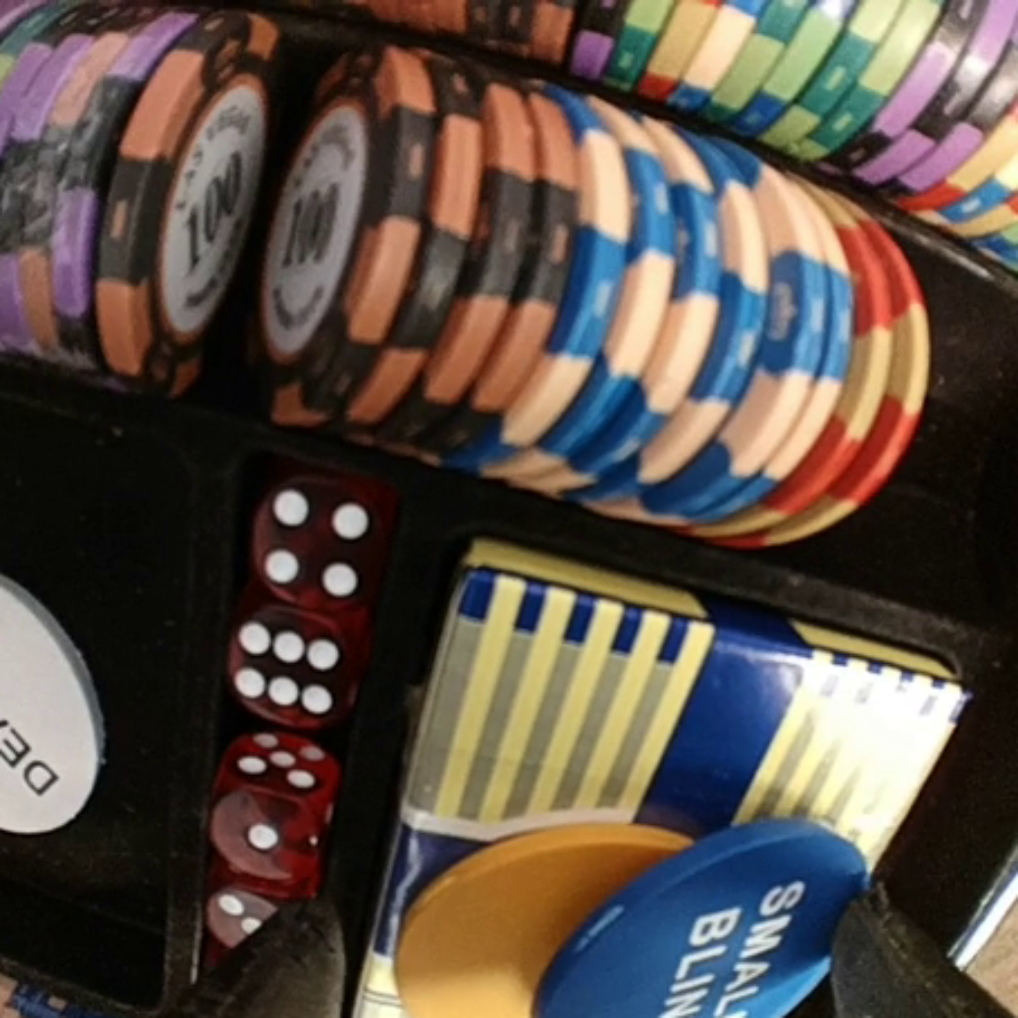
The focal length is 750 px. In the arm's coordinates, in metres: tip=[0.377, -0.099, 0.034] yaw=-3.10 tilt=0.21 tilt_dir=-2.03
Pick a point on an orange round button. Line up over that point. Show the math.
Orange round button: at (484, 929)
Where the gripper would land: (586, 944)
Offset right in the image ≈ -0.013 m
Offset up in the image ≈ 0.009 m
Image right, in the arm's axes = (cos(yaw), sin(yaw)) = (cos(-3.10), sin(-3.10)) = (-0.999, -0.042)
Image up, in the arm's axes = (-sin(yaw), cos(yaw)) = (0.042, -0.999)
Move = offset right × image right + offset up × image up = -0.013 × (-0.999, -0.042) + 0.009 × (0.042, -0.999) = (0.013, -0.008) m
Goal = tip + move = (0.377, -0.099) + (0.013, -0.008) = (0.390, -0.107) m
Length of the move = √(0.013² + (-0.008)²) = 0.015 m
Lined up to begin with (within 0.02 m)? 0.015 < 0.02, so yes
